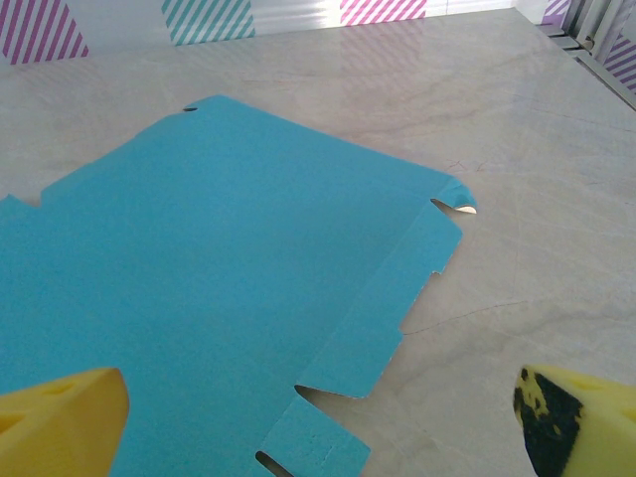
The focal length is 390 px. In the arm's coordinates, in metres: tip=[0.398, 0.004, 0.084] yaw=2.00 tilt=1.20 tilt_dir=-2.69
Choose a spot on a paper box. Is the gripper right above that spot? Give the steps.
Paper box: at (219, 289)
Spot straight below the gripper: (328, 456)
Offset right in the picture ≈ -0.052 m
Offset up in the picture ≈ 0.076 m
Picture right, in the arm's axes = (cos(yaw), sin(yaw)) = (cos(2.00), sin(2.00)) = (-0.416, 0.909)
Picture up, in the arm's axes = (-sin(yaw), cos(yaw)) = (-0.909, -0.416)
Move = offset right · picture right + offset up · picture up = -0.052 · (-0.416, 0.909) + 0.076 · (-0.909, -0.416) = (-0.047, -0.079) m
New position = tip + move = (0.398, 0.004) + (-0.047, -0.079) = (0.351, -0.075) m
Length of the move = √((-0.047)² + (-0.079)²) = 0.092 m
Lined up (within 0.02 m)? 0.092 ≥ 0.02, so no
